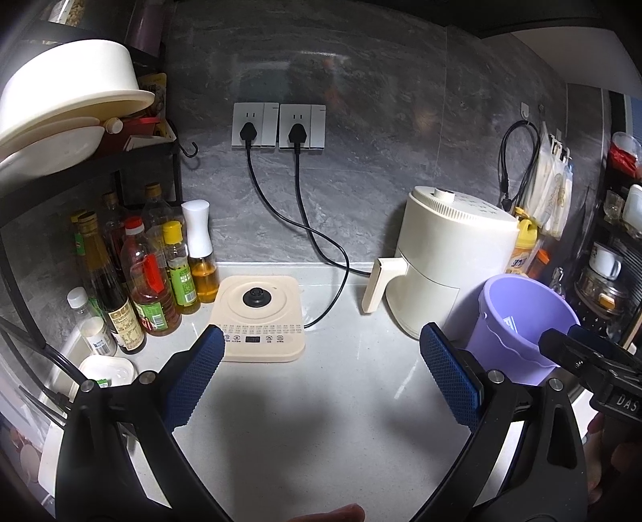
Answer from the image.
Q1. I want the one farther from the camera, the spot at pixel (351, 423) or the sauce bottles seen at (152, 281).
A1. the sauce bottles seen at (152, 281)

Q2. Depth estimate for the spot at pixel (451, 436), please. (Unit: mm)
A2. about 248mm

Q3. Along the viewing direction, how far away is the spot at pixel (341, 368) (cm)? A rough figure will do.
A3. about 37cm

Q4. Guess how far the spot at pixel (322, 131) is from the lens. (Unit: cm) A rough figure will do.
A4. about 42cm

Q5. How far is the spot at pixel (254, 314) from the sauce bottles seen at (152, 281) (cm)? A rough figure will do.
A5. about 19cm

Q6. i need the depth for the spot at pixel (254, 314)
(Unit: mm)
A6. about 429mm

